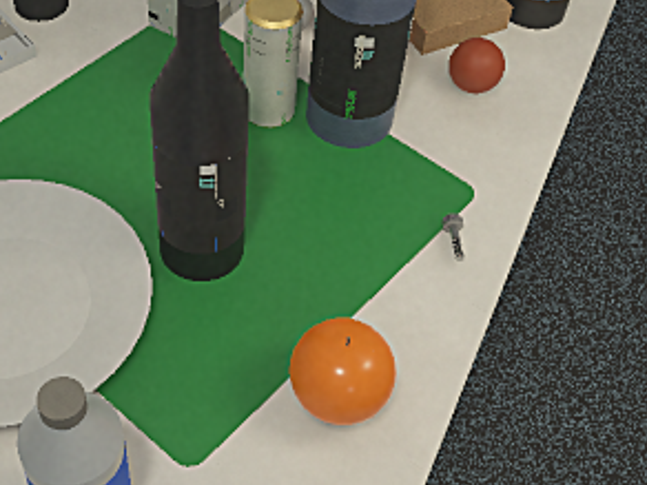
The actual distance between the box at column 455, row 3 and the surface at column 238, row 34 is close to 24 centimetres.
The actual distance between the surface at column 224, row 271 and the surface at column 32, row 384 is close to 19 centimetres.
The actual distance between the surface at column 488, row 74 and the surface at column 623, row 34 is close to 172 centimetres.
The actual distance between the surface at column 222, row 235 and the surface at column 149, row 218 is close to 11 centimetres.
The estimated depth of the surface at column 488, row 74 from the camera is 102 centimetres.
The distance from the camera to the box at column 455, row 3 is 110 centimetres.
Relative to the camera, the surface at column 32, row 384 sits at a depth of 80 centimetres.
